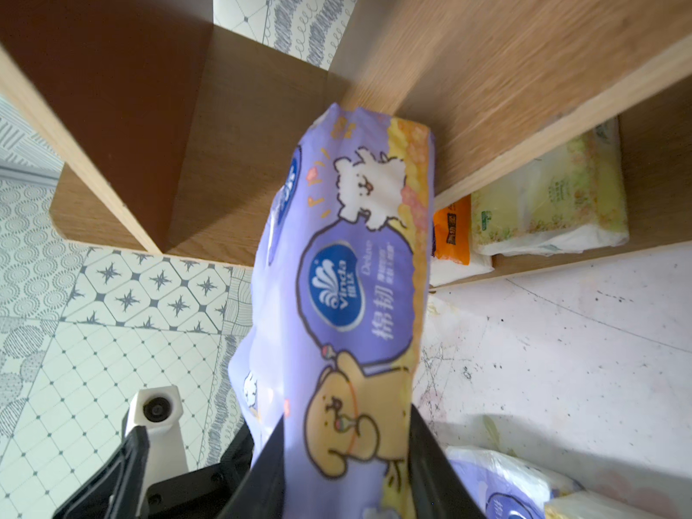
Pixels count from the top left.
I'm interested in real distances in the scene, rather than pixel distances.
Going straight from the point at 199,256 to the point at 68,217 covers 11cm.
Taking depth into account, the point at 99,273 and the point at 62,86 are 81cm apart.
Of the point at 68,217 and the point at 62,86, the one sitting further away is the point at 68,217.
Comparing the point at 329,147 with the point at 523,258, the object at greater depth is the point at 523,258.
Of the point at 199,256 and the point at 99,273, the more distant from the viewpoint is the point at 99,273.
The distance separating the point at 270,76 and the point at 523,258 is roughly 34cm.
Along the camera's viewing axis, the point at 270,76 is 35cm out.
